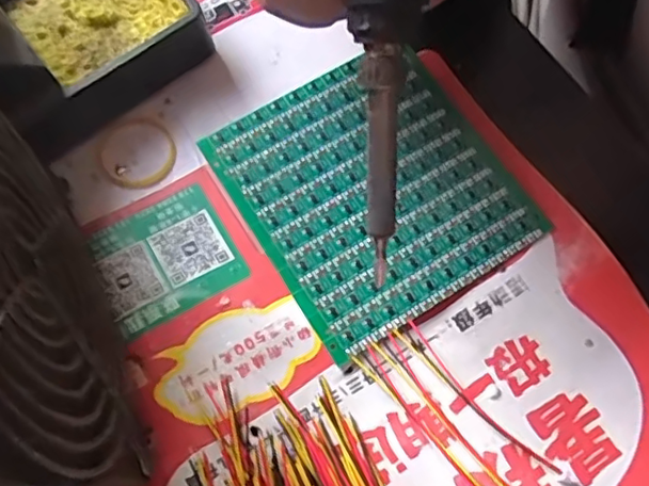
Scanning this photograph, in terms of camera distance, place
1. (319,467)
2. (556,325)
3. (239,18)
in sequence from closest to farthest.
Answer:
(319,467), (556,325), (239,18)

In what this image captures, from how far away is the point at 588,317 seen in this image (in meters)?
0.224

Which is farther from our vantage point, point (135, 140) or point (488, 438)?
point (135, 140)

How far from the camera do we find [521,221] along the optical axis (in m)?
0.235

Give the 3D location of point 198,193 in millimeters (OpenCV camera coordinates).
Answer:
(-49, -19, 245)

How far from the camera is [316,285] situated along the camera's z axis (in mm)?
226

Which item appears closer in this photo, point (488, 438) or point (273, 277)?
point (488, 438)

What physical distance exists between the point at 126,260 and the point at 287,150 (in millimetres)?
72

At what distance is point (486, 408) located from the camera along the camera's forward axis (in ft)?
0.695

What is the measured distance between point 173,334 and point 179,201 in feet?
0.171

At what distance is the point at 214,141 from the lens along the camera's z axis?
24.3 centimetres

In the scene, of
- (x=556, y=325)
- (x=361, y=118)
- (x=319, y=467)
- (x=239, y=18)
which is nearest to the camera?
(x=319, y=467)

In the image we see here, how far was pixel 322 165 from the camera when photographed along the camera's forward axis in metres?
0.242

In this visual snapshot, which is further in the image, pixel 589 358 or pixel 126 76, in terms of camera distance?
pixel 126 76

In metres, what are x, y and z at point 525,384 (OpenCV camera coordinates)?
(0.068, 0.048, 0.217)

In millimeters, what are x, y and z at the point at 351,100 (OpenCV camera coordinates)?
(11, -56, 251)

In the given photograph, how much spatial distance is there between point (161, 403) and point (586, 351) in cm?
14.6

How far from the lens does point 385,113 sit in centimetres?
17.7

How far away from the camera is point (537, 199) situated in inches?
9.44

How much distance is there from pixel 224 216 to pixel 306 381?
2.74 inches

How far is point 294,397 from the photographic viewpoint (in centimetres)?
21.6

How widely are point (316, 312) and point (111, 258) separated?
0.078 meters

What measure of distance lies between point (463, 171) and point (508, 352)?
0.070 meters
